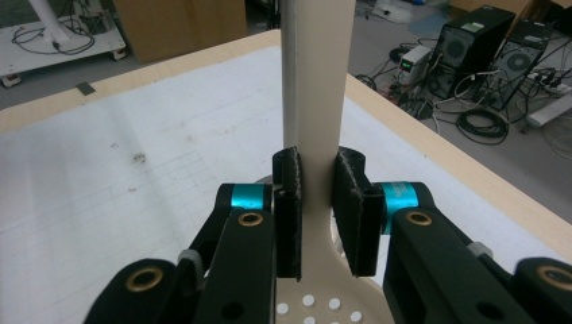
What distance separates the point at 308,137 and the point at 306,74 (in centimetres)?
2.0

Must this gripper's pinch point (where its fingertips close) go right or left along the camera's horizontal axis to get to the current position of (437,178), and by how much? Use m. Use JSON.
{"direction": "right", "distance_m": 0.186}

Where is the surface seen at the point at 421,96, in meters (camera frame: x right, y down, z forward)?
(0.731, -0.354, 1.561)

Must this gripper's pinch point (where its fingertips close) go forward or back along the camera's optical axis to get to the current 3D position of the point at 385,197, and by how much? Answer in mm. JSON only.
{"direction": "back", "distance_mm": 33}

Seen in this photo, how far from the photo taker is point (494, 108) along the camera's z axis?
1.483 m

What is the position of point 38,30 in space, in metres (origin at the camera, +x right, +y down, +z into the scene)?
(-1.571, -0.842, 1.854)

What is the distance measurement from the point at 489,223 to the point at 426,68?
1.462 meters

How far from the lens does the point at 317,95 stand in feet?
0.291

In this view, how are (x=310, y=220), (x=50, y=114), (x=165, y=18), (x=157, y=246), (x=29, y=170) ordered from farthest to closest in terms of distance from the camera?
(x=165, y=18) > (x=50, y=114) > (x=29, y=170) > (x=157, y=246) > (x=310, y=220)

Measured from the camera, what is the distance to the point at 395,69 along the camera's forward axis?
1762mm

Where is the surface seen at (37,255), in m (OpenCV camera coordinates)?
(-0.265, 0.100, 0.311)

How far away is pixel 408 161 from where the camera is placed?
0.389 meters

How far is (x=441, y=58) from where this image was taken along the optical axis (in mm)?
1456

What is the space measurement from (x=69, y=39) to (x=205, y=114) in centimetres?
187.7

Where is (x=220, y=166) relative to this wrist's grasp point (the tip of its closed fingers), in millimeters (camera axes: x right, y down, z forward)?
(-95, -3, 278)

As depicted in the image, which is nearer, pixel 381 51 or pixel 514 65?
pixel 514 65

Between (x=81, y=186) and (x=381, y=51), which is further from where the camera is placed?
(x=381, y=51)

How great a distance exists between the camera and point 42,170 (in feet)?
1.277

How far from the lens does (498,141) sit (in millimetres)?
1353

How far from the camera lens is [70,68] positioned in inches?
68.09

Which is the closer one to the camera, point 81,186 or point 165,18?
point 81,186

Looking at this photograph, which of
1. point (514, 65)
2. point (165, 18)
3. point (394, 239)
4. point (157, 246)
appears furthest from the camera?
point (165, 18)

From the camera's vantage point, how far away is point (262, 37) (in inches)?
26.02

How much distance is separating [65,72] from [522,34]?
7.886 ft

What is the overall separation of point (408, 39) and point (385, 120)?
73.96 inches

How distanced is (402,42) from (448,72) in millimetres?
646

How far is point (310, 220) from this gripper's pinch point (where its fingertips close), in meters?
0.014
